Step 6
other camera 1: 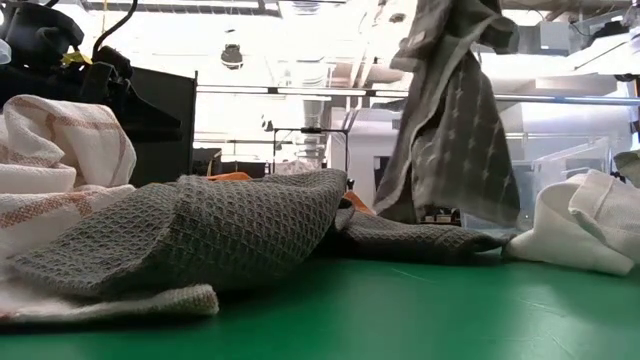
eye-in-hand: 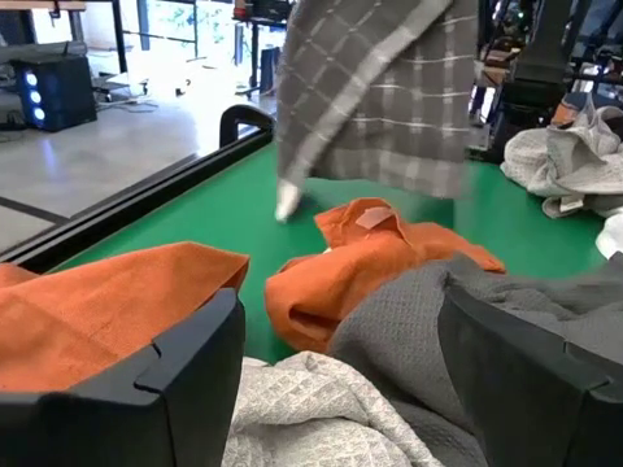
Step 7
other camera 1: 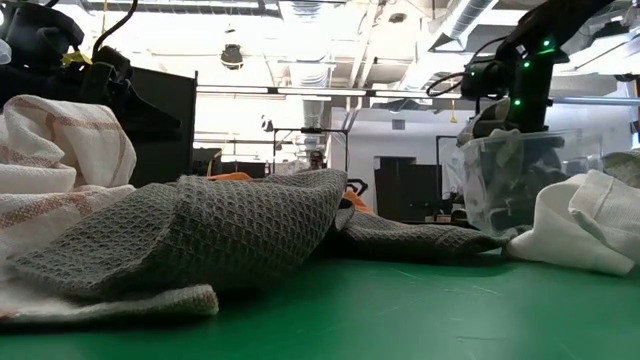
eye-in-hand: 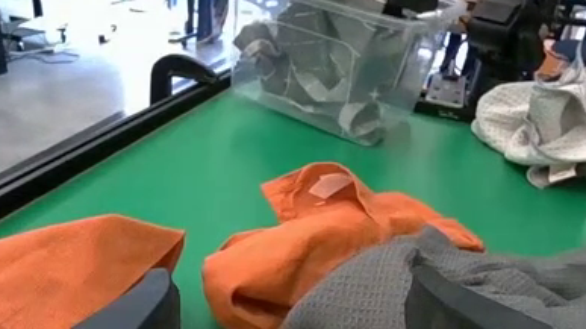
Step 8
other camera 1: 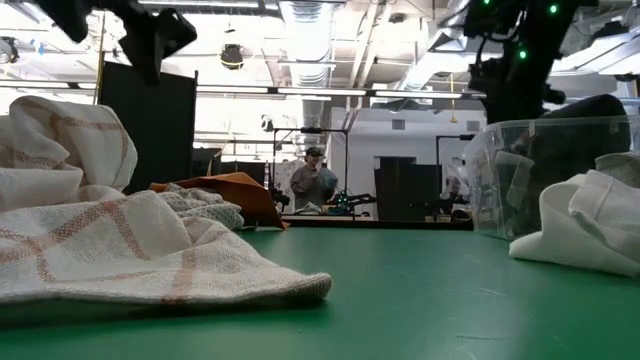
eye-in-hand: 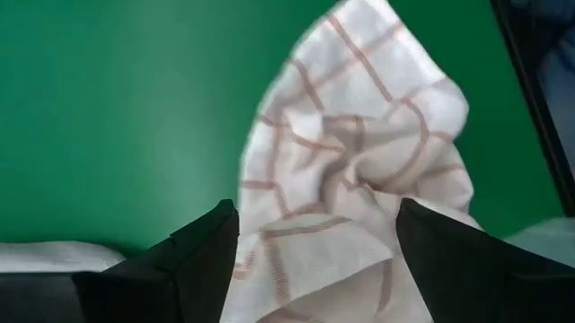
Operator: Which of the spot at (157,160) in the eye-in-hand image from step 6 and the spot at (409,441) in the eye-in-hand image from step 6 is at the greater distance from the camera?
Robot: the spot at (157,160) in the eye-in-hand image from step 6
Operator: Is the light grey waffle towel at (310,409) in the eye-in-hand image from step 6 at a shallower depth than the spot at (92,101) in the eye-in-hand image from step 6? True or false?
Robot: true
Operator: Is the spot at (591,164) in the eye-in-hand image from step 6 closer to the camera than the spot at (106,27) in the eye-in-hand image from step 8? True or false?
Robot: false
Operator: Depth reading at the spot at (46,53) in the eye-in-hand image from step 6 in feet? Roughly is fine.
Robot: approx. 11 ft
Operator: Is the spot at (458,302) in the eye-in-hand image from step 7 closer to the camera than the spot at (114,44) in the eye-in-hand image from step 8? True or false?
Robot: true
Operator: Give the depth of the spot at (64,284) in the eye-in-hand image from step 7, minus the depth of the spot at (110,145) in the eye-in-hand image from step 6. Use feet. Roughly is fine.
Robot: -10 ft
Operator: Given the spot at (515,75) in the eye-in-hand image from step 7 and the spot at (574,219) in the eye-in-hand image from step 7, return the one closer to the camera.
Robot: the spot at (574,219) in the eye-in-hand image from step 7
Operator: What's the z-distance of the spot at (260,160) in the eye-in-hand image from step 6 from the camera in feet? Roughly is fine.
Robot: approx. 2 ft
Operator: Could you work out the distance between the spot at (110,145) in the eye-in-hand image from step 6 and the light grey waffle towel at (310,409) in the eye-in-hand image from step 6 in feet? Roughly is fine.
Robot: approx. 11 ft
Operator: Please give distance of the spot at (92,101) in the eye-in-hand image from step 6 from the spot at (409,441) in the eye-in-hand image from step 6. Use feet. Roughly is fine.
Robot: approx. 13 ft
